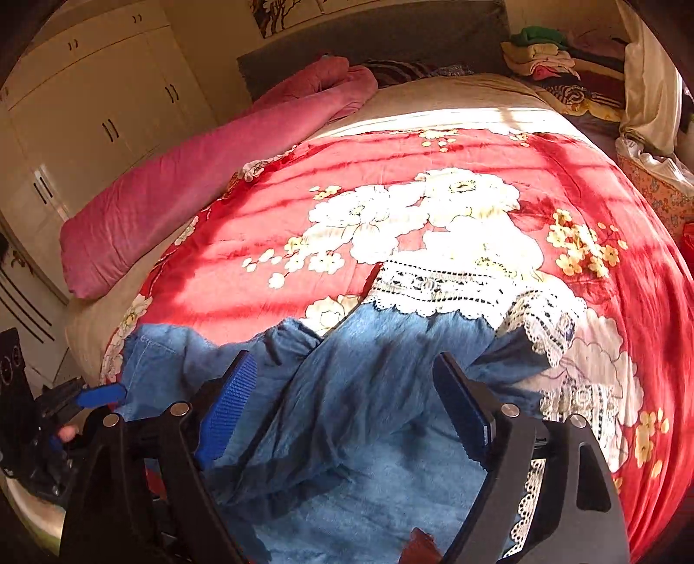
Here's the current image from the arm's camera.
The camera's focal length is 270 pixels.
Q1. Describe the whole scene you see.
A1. You are looking at a bed in a sunlit bedroom, with a blue garment lying on a red floral cloth in front of your gripper. A long pink roll lies along the left side of the bed, near pale cupboards with dark handles. A gray headboard stands at the back, and folded fabrics are stacked at the far right beside a light curtain.

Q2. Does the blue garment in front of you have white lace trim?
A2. Yes, the blue garment has white lace trim.

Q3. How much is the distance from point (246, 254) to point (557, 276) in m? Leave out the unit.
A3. 0.389

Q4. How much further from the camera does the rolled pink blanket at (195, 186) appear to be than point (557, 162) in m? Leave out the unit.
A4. 0.268

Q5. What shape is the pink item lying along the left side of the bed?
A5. Long and roughly cylindrical

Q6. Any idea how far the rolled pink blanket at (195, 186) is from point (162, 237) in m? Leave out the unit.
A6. 0.165

